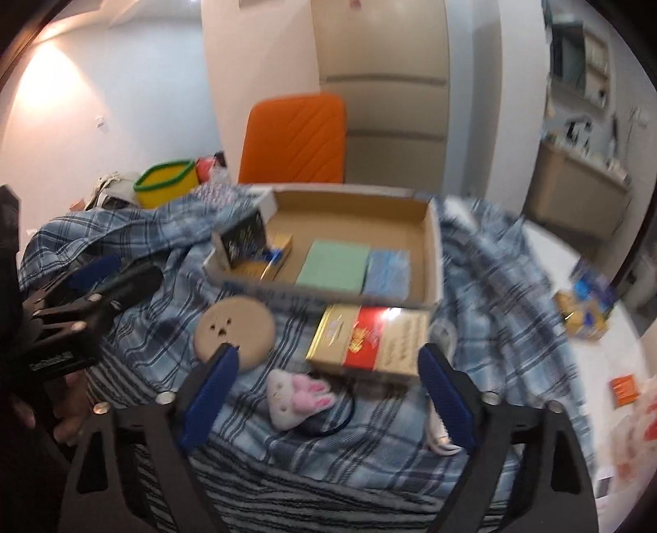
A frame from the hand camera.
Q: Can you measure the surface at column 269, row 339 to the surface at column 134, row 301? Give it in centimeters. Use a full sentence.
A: The real-world distance between the surface at column 269, row 339 and the surface at column 134, row 301 is approximately 12.3 cm.
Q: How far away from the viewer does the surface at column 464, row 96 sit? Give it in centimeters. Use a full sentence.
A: The estimated depth of the surface at column 464, row 96 from the camera is 102.3 cm.
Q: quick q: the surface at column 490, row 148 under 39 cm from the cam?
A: No.
